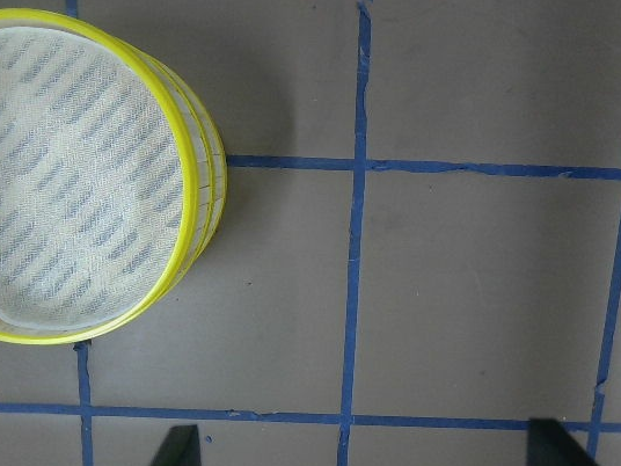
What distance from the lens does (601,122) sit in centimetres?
45.4

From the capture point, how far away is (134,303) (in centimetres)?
37.4

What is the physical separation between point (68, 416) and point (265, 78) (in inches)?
14.31

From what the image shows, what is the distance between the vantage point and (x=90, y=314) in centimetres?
39.3

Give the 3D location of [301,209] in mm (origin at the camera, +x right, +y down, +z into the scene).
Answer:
(-8, -21, 472)

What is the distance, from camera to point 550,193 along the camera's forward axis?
465mm

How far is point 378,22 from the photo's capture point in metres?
0.444

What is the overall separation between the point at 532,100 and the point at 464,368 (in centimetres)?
24.5

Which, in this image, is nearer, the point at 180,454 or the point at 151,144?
the point at 180,454

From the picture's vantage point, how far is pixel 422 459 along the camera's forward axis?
512 mm

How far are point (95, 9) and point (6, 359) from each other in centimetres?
32.4

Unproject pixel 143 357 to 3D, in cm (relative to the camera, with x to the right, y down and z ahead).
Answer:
(-15.5, 11.5, 49.9)

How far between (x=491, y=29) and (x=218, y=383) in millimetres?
391

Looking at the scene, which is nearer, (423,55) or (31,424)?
(423,55)

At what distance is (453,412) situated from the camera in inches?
19.78

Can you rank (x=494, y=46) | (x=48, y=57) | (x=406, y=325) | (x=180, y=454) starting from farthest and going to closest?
(x=406, y=325), (x=494, y=46), (x=48, y=57), (x=180, y=454)

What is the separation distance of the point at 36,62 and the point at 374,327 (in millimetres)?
338

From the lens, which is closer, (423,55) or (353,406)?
(423,55)

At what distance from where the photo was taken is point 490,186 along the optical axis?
0.465m

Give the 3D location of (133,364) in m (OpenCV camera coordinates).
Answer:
(-0.164, 0.122, 0.501)

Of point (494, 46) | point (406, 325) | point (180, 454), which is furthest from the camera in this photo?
point (406, 325)

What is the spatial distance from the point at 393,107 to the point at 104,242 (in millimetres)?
254

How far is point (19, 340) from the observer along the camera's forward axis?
1.227ft
